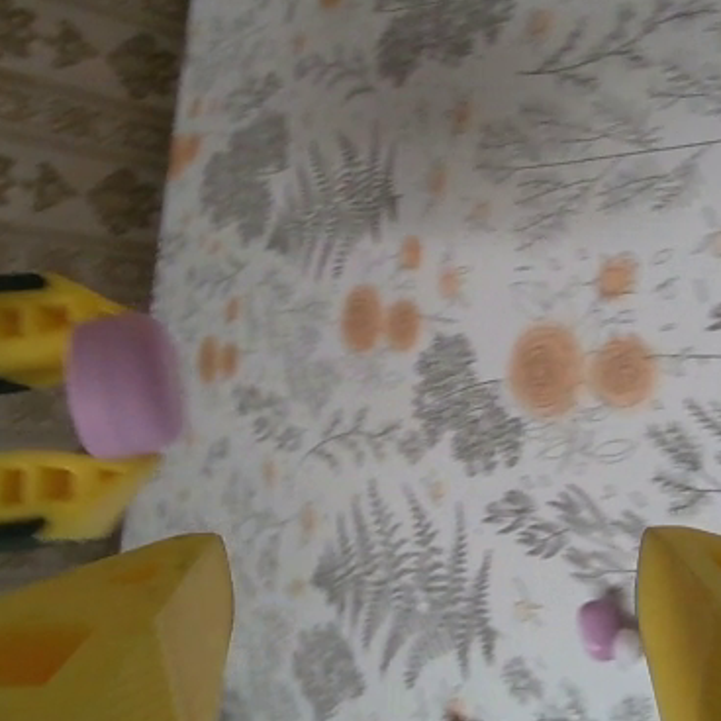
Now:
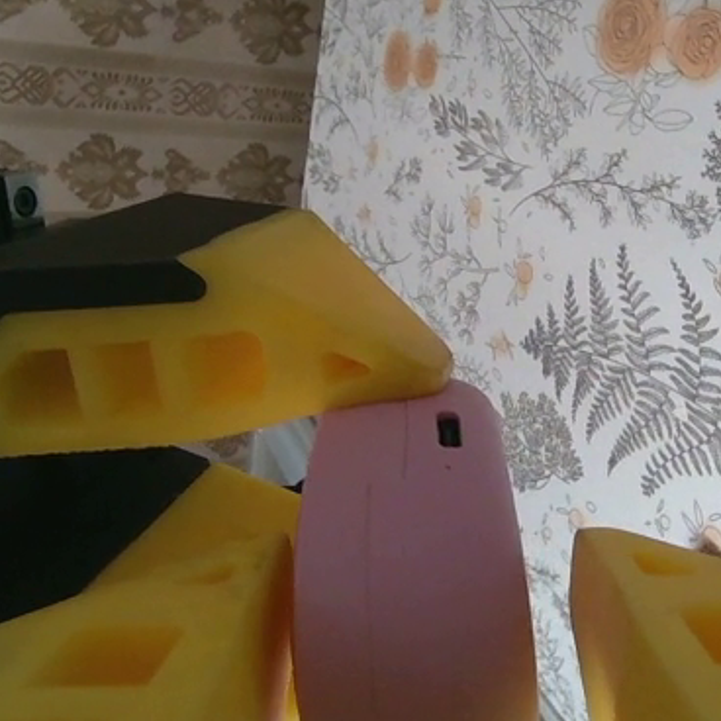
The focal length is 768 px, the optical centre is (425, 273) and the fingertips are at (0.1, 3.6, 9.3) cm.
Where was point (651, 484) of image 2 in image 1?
[412, 677]
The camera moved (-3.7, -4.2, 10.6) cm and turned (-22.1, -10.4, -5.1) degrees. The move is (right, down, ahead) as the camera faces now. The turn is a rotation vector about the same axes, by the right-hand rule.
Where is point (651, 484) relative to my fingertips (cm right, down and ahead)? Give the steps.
Match in image 1: (412, 677)
Lens distortion: small
Without the rotation = (412, 677) rotated by (22.1, 10.4, 5.1) degrees = (528, 354)
Disparity in y = 354 − 484 = -130 px
Pixels from centre = 354 − 273 = 81 px
Depth = (focal length × move down − pixels from centre × move ahead) ÷ disparity = (768 × (-4.2) − 81 × 10.6) ÷ (-130) = (-3225.6 − 858.6) ÷ (-130) = -4084.2 ÷ (-130) = 31.4 cm
Right of the camera = (x − centre x) × depth ÷ focal length = (651 − 425) × 31.4 ÷ 768 = 9.2 cm
Down from the camera = (y − centre y) × depth ÷ focal length = (484 − 273) × 31.4 ÷ 768 = 8.6 cm
From the fingertips = (right, down, depth) − fingertips = (9.2, 8.6, 31.4) − (0.1, 3.6, 9.3) = (9.1, 5.0, 22.1) cm
Between the fingers? no
